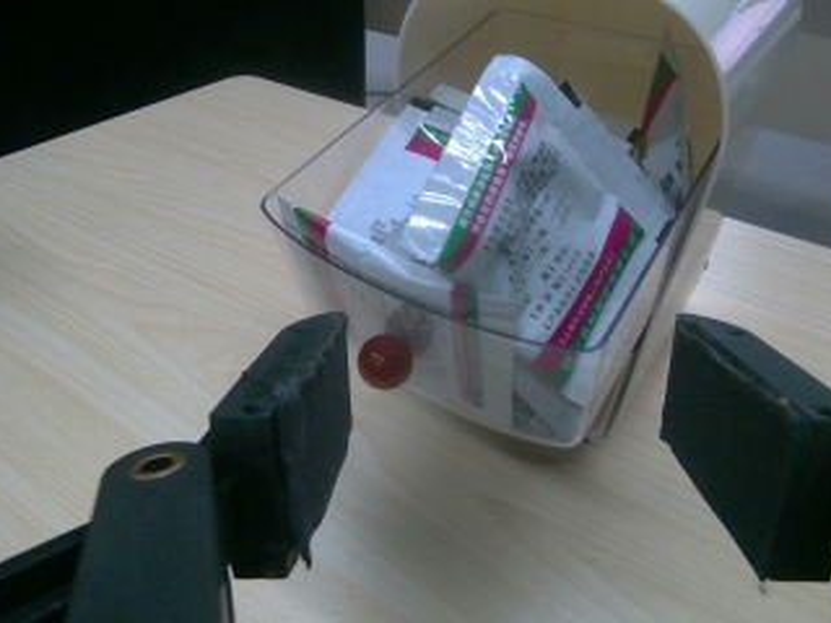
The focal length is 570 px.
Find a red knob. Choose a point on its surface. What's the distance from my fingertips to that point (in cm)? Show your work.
Where the fingertips would meet: pixel (500, 344), depth ≈ 11.2 cm
Red knob: pixel (385, 356), depth ≈ 16.9 cm
Forward = object depth - fingertip depth = 16.9 - 11.2 = 5.7 cm
Right of the fingertips ≈ -3.0 cm
Down from the fingertips ≈ 0.7 cm
Straight-line distance = √(forward² + right² + down²) = √(5.7² + (-3.0)² + 0.7²) = 6.5 cm
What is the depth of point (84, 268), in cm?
38.4
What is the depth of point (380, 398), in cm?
31.1
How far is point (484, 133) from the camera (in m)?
0.14
